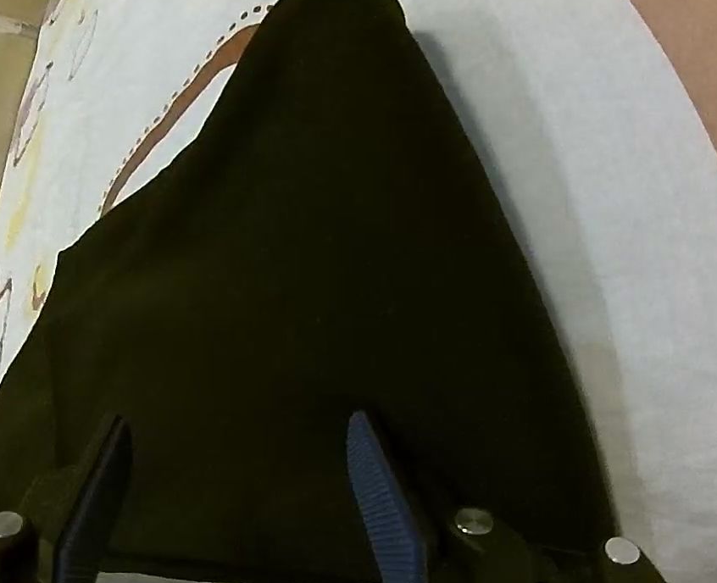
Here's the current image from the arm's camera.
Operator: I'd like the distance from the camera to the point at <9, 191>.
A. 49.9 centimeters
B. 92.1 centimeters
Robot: B. 92.1 centimeters
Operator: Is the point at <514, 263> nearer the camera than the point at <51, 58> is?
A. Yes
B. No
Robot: A. Yes
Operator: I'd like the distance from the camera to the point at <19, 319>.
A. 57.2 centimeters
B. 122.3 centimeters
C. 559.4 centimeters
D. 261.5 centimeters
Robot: A. 57.2 centimeters
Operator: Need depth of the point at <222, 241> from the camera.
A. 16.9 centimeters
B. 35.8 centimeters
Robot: A. 16.9 centimeters
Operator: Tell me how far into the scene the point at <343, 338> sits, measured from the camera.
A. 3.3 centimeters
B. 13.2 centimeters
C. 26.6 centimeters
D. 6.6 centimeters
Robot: B. 13.2 centimeters
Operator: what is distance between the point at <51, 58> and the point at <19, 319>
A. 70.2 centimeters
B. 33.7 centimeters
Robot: A. 70.2 centimeters
